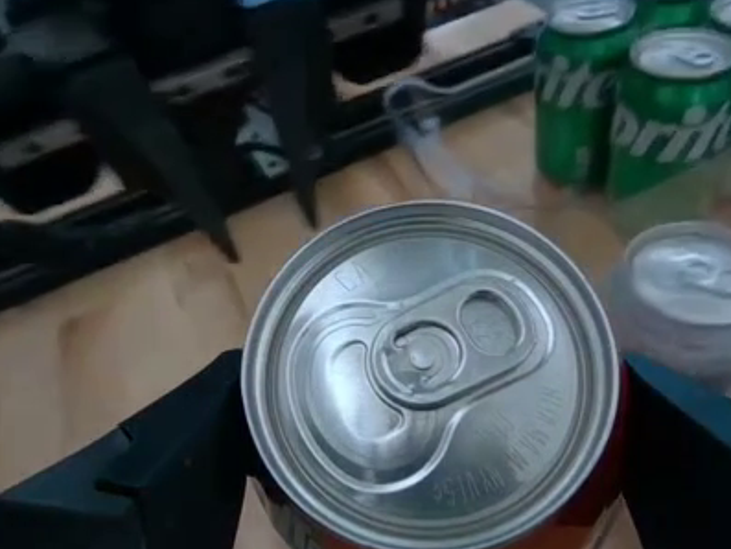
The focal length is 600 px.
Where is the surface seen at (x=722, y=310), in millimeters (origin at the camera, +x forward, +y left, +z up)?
(220, -132, -13)

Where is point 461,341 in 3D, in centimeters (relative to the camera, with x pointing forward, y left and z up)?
(8.8, -1.4, -1.0)

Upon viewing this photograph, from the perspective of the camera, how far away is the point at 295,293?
95 millimetres

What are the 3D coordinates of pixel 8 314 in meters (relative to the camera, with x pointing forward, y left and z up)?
(0.494, 0.298, -0.033)

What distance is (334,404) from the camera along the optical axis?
87 mm

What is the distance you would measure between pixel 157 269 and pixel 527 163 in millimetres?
320

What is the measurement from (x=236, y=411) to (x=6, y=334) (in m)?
0.474

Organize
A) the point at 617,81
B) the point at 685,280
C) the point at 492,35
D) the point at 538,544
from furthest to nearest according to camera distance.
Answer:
the point at 492,35 → the point at 617,81 → the point at 685,280 → the point at 538,544

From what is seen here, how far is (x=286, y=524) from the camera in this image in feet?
0.283

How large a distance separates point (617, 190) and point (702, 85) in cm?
8.4

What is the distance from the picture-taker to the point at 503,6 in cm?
72.7

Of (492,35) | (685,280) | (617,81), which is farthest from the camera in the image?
(492,35)

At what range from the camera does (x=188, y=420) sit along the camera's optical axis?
3.01 inches

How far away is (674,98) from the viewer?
1.069 feet

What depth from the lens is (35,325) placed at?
47.6 cm

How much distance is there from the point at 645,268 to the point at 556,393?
0.180 metres

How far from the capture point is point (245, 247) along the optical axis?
1.621ft

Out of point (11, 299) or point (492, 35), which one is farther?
point (492, 35)

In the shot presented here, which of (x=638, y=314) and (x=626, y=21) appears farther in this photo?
(x=626, y=21)

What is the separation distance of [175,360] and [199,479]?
367 mm

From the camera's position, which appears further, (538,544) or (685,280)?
(685,280)

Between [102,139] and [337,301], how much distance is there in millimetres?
162

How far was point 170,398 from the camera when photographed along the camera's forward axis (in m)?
0.082
